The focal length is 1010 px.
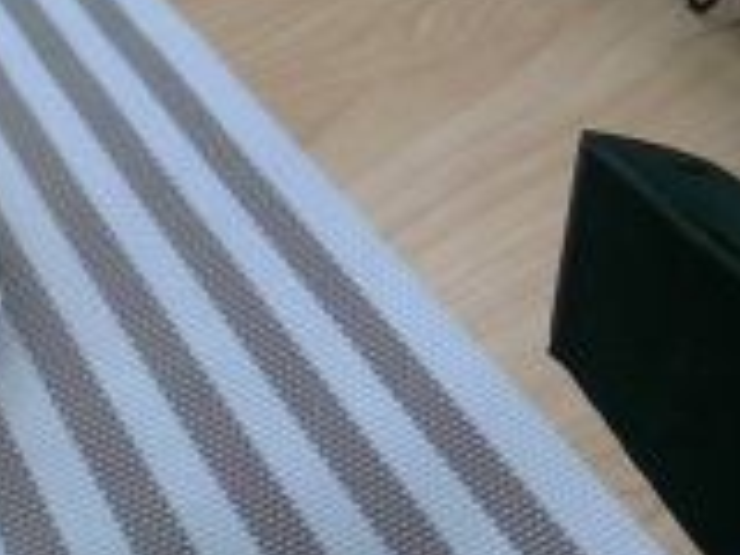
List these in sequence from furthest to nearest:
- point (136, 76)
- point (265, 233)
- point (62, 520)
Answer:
1. point (136, 76)
2. point (265, 233)
3. point (62, 520)

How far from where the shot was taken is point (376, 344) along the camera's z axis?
0.799 feet

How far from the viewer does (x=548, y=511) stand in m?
0.224

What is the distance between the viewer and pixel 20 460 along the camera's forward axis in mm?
209

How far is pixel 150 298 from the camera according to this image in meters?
0.241

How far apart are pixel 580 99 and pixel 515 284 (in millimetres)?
78

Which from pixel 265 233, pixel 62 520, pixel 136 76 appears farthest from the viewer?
pixel 136 76

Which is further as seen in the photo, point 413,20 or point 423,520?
point 413,20

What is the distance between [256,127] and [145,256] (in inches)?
2.24

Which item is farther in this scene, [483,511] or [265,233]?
[265,233]

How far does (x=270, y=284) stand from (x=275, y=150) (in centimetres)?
4.8

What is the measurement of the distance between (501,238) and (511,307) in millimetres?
23

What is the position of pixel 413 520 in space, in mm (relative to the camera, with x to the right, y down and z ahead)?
(8, 50, 217)

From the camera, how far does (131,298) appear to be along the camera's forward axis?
0.240 meters

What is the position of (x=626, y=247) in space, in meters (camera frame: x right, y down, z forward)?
(0.023, -0.003, 0.100)

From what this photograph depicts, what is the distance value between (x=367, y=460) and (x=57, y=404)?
0.069 meters

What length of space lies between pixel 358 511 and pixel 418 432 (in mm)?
24

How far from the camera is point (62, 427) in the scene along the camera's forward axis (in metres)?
0.216

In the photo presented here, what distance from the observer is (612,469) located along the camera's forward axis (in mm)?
233

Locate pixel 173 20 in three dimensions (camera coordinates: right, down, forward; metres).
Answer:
(-0.062, -0.082, 0.311)

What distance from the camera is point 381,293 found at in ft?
0.830

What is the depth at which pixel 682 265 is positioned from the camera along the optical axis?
0.092 metres

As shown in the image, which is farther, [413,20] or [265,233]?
[413,20]
